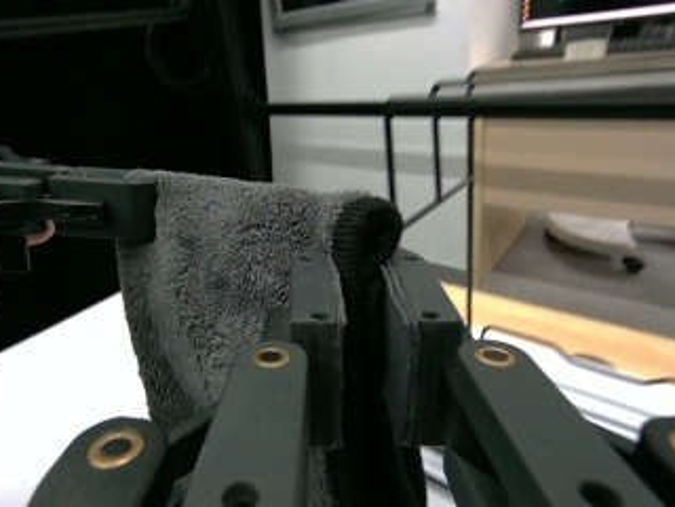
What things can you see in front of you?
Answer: I can see a grey towel, two grippers, a black metal rack, a white surface, and a desk with part of a screen on it.
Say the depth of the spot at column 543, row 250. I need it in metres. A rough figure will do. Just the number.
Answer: 1.9
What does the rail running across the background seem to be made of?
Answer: The rail seems to be made of black-coated metal.
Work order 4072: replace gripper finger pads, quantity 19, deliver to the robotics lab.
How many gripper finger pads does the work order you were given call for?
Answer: The work order calls for 19 gripper finger pads.
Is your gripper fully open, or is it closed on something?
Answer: Closed on something
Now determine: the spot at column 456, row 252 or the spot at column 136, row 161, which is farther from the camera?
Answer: spot at column 456, row 252
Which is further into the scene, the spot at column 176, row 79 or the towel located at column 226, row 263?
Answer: spot at column 176, row 79
